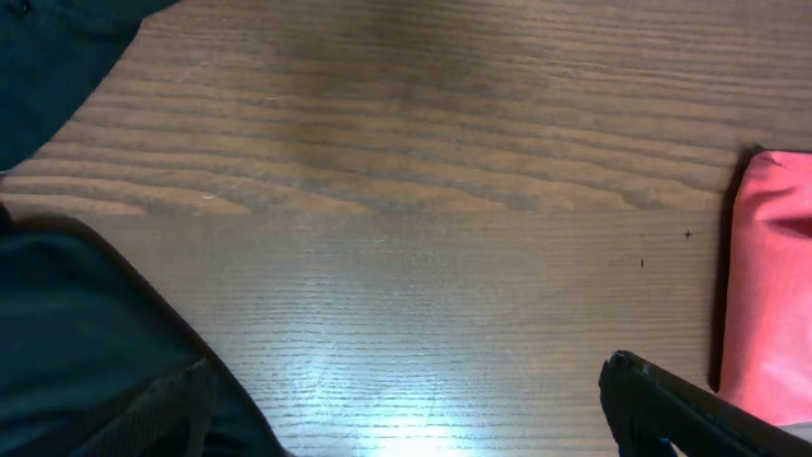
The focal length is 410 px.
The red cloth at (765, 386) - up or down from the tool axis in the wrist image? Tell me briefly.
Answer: In the picture, down.
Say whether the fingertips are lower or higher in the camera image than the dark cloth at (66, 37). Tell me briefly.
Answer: In the camera image, the fingertips appear lower than the dark cloth at (66, 37).
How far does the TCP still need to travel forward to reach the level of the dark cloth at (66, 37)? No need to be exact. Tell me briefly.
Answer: Still 0.18 meters.
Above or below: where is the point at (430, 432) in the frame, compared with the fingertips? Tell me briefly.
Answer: In the frame, the point at (430, 432) is below the fingertips.
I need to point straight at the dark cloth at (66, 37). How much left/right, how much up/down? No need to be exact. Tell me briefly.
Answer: Adjust 0.19 meters left and 0.07 meters up.
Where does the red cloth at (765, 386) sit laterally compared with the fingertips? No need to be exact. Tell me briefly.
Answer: My estimate is 0.24 meters right.
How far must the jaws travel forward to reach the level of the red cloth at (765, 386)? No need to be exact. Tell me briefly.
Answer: Approximately 0.13 meters.
